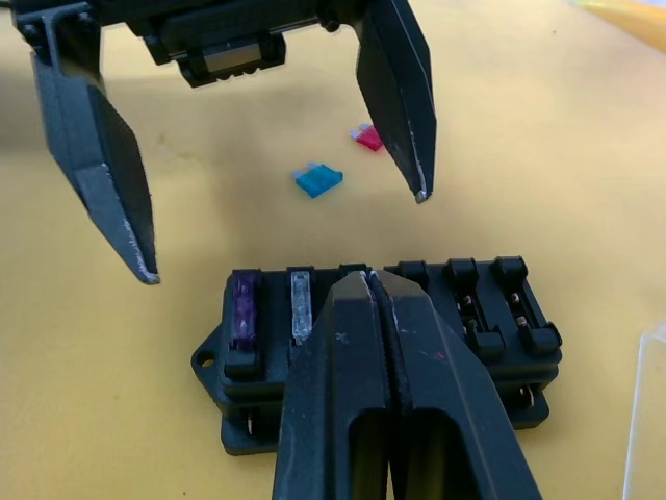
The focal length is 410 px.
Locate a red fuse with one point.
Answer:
(367, 135)

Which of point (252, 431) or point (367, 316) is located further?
point (252, 431)

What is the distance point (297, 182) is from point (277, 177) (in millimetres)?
10

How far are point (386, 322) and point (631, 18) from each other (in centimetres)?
46.0

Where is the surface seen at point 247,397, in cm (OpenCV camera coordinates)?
(-2.2, 3.9, 10.7)

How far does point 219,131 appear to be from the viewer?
0.696ft

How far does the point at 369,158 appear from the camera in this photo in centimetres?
21.0

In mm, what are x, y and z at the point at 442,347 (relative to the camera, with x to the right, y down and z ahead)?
(18, 16, 67)

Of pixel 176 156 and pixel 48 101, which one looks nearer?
pixel 48 101

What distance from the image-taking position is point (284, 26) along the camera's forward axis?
13.2cm

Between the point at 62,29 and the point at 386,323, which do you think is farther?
the point at 62,29

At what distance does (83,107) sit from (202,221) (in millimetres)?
75

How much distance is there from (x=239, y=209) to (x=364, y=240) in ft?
0.183

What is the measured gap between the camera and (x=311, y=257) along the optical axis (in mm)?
165

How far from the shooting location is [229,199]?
0.183 metres

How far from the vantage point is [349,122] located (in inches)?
8.99

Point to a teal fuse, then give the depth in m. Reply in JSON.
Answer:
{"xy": [317, 178], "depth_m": 0.193}

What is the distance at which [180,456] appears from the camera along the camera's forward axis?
0.381ft

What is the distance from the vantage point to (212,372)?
0.399ft
